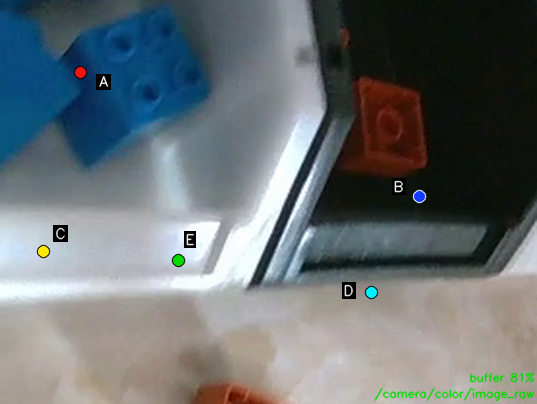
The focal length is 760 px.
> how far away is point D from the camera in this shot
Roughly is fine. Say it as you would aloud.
three hundred seven millimetres
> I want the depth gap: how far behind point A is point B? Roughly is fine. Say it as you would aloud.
one hundred four millimetres
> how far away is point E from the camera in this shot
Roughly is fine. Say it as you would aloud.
two hundred nineteen millimetres
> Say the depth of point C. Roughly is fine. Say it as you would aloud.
one hundred ninety-four millimetres
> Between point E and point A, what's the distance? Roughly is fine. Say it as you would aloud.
sixty-two millimetres
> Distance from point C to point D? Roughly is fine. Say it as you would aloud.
one hundred fifty-two millimetres
